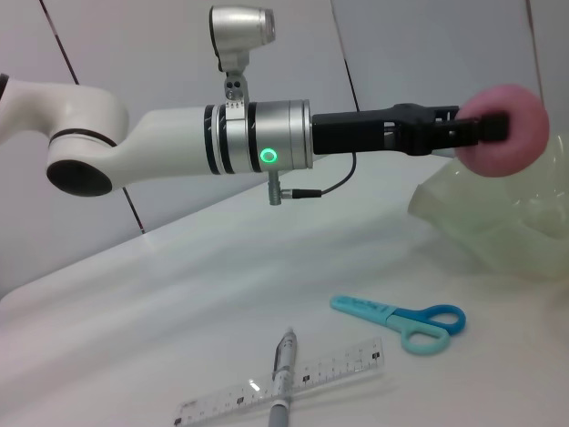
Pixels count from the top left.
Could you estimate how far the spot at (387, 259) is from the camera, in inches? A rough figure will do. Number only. 21
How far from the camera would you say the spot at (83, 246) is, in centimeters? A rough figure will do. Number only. 82
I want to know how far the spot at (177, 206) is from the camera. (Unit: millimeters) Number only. 867
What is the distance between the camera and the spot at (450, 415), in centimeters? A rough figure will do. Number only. 33
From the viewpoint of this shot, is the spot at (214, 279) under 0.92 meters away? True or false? True.
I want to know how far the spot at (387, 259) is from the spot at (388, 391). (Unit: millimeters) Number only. 186
